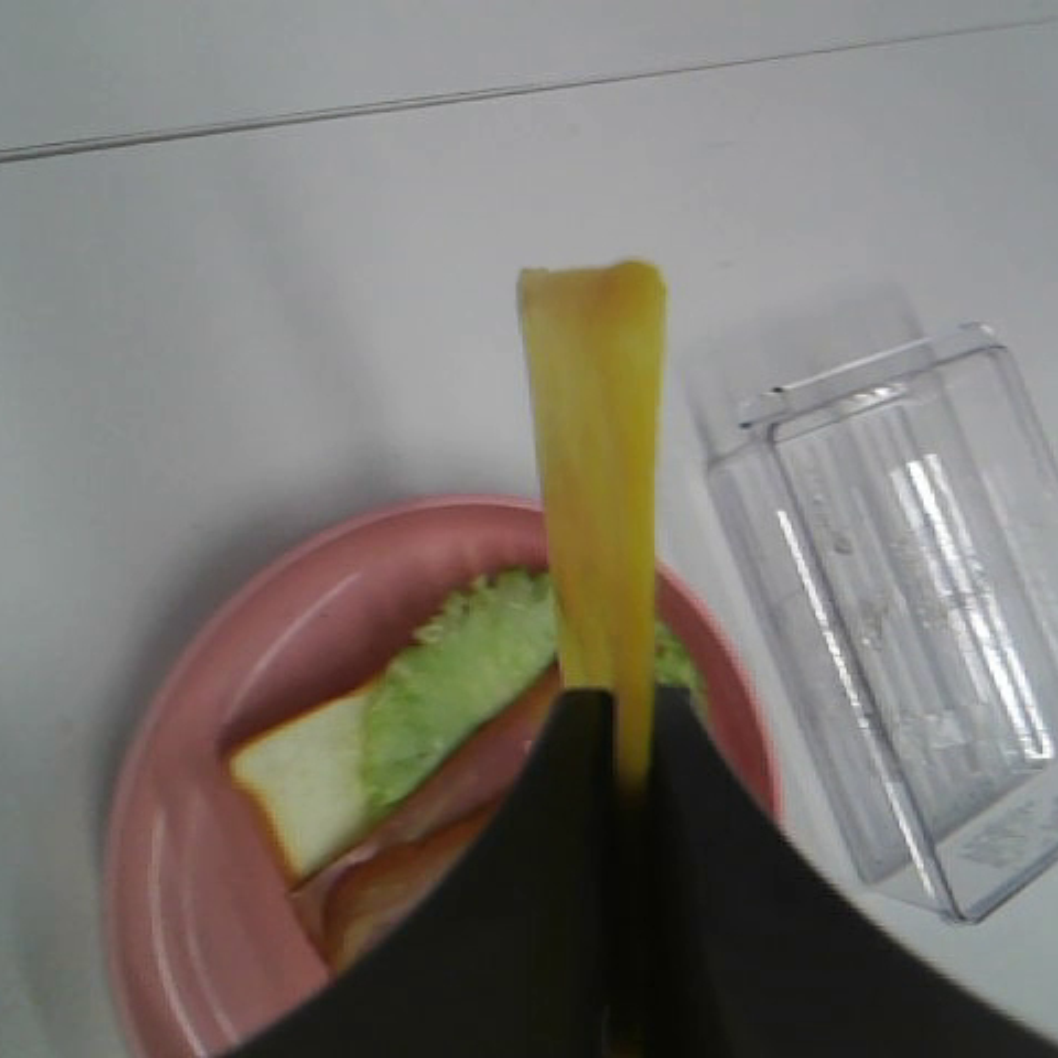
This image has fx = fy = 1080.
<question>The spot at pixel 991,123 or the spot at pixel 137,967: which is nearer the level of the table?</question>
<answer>The spot at pixel 991,123</answer>
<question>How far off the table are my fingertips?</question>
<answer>9.4 in</answer>
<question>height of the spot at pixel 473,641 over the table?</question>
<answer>1.1 in</answer>
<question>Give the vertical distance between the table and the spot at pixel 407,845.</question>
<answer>1.4 in</answer>
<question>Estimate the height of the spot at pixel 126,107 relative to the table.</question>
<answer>0.0 in</answer>
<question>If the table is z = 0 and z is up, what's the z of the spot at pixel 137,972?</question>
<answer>0.9 in</answer>
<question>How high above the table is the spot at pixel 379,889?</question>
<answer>1.4 in</answer>
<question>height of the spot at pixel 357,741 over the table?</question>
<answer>1.1 in</answer>
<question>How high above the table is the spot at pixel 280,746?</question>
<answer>1.0 in</answer>
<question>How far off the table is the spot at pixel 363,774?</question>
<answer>1.1 in</answer>
